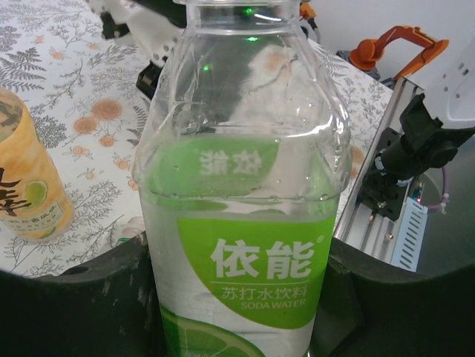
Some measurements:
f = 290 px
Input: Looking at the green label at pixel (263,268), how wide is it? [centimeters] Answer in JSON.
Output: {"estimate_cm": 3.5}
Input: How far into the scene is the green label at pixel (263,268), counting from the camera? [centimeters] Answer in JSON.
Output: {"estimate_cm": 7.3}
